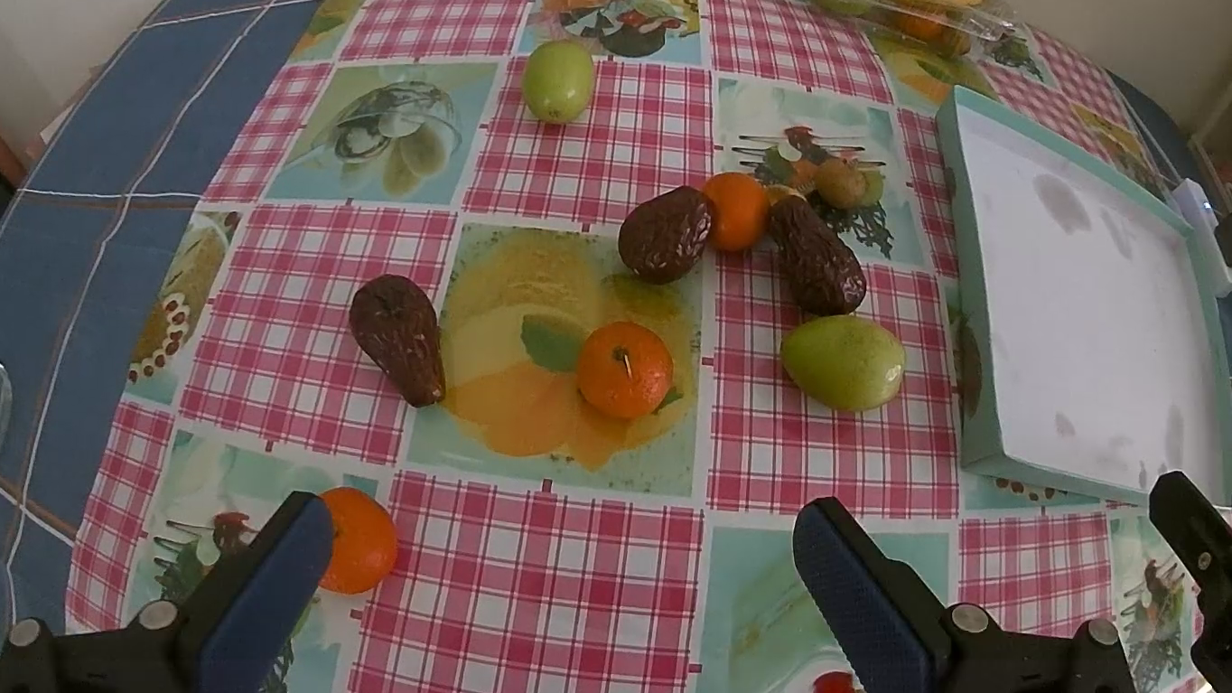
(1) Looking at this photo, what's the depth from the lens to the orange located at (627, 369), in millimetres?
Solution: ~195 millimetres.
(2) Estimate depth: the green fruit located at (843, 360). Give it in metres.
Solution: ~0.188 metres.
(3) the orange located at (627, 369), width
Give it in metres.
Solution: ~0.035 metres.
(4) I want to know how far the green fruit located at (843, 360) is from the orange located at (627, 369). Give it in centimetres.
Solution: ~8.3 centimetres.
